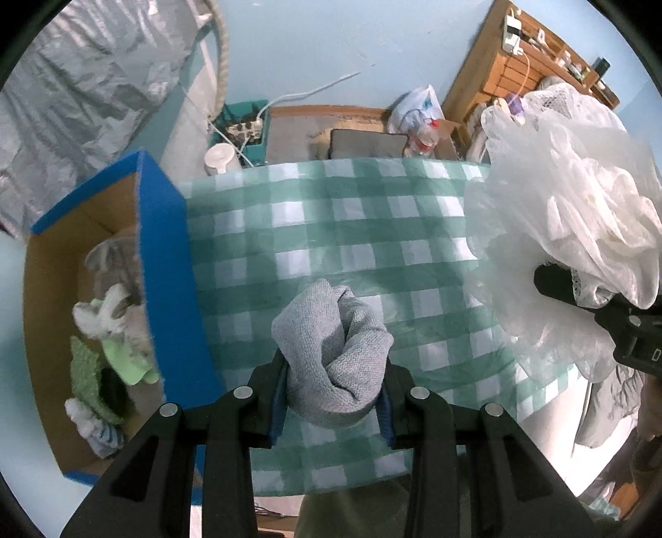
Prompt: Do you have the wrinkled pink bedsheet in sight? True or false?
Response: false

Prompt: Find a blue-edged cardboard box. Give the pixel, then the depth in millimeters.
Response: (166, 265), 186 mm

Prompt: Do you have the rolled grey cloth in sight? True or false?
Response: true

Prompt: Compute the depth of the green checked tablecloth at (331, 232) in camera coordinates. Give it in millimeters.
Response: 277

